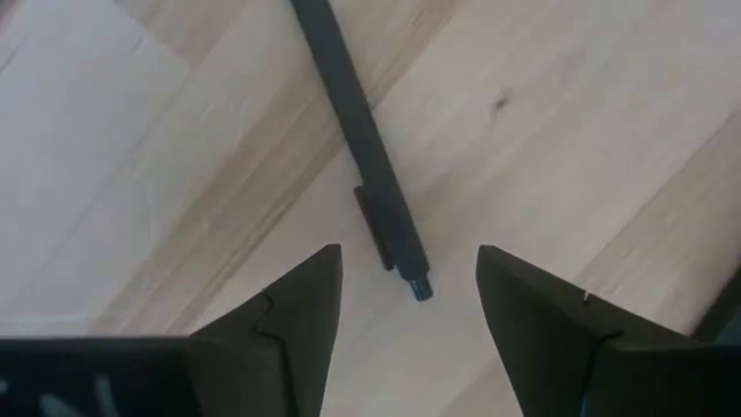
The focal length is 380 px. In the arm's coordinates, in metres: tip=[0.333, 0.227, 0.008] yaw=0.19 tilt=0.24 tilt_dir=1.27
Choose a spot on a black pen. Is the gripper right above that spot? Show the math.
Black pen: pixel (361, 137)
Spot straight below the gripper: (397, 259)
Offset right in the picture ≈ -0.012 m
Offset up in the picture ≈ 0.039 m
Picture right, in the arm's axes = (cos(yaw), sin(yaw)) = (cos(0.19), sin(0.19)) = (0.982, 0.189)
Picture up, in the arm's axes = (-sin(yaw), cos(yaw)) = (-0.189, 0.982)
Move = offset right · picture right + offset up · picture up = -0.012 · (0.982, 0.189) + 0.039 · (-0.189, 0.982) = (-0.019, 0.036) m
Goal = tip + move = (0.333, 0.227) + (-0.019, 0.036) = (0.314, 0.263) m
Distance to move = √((-0.019)² + 0.036²) = 0.041 m
Lined up (within 0.02 m)? 0.041 ≥ 0.02, so no
